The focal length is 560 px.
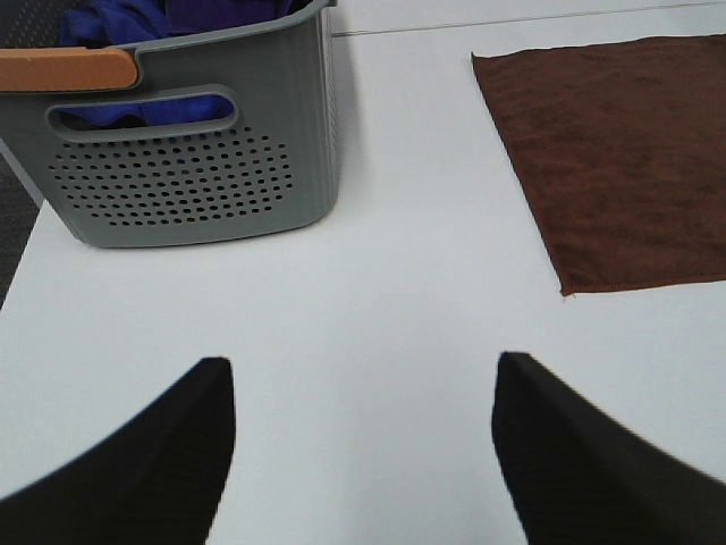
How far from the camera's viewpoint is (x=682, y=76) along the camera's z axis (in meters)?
0.594

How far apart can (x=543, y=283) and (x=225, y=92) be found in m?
0.272

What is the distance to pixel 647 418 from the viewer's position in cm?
36.3

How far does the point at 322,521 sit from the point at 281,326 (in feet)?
0.461

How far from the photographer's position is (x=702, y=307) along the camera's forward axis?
414 millimetres

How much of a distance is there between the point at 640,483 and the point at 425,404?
1.030 ft

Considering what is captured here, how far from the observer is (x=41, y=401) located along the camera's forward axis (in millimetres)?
394

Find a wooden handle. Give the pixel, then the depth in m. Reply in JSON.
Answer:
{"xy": [62, 68], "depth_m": 0.338}

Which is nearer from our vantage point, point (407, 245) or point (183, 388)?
point (183, 388)

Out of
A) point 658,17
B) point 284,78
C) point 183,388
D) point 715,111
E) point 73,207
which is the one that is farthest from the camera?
point 658,17

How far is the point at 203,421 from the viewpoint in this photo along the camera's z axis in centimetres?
9.9

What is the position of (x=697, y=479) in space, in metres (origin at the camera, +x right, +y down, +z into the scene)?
(0.043, 0.030, 0.073)

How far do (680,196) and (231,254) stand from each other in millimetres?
384

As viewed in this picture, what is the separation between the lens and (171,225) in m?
0.455

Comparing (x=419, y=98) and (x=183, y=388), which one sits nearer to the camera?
(x=183, y=388)

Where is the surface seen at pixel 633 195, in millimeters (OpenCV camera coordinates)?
(235, -45, 487)

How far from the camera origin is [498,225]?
18.74 inches

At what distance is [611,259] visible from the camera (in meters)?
0.445
